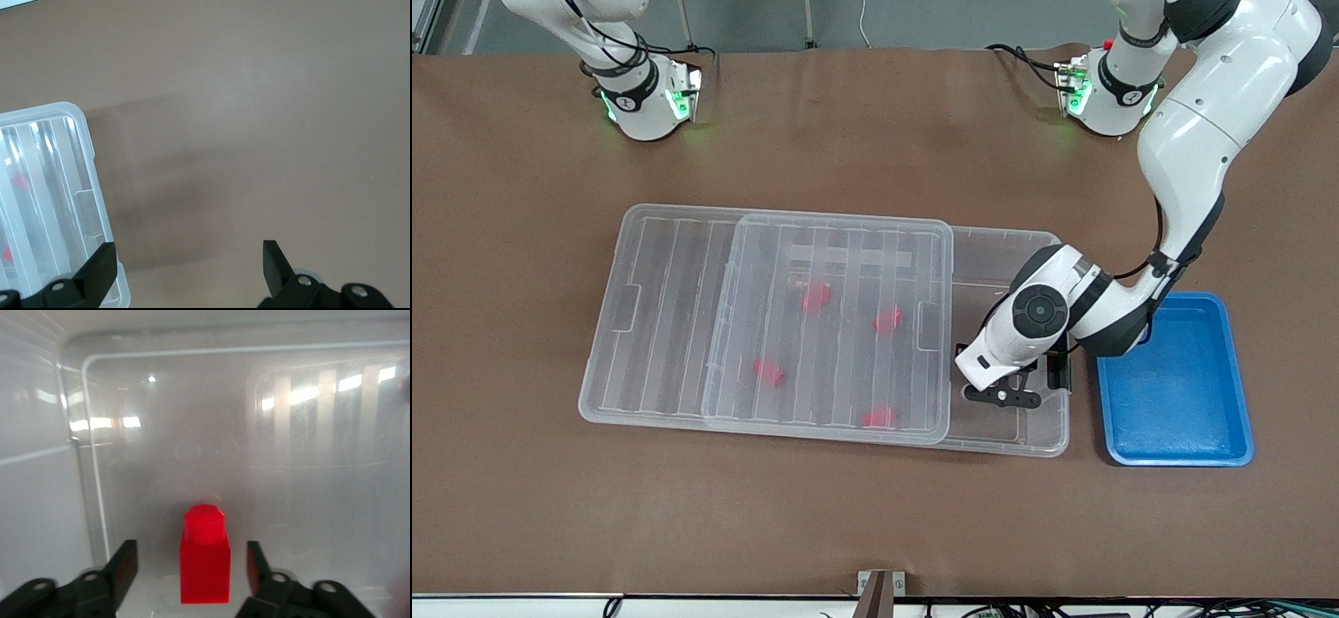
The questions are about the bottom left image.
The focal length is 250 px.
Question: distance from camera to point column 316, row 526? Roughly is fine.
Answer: Somewhere near 7 inches.

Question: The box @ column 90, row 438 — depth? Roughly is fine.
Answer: The box @ column 90, row 438 sits about 7 inches away.

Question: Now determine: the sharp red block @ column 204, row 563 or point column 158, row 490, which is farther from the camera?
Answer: The more distant is point column 158, row 490.

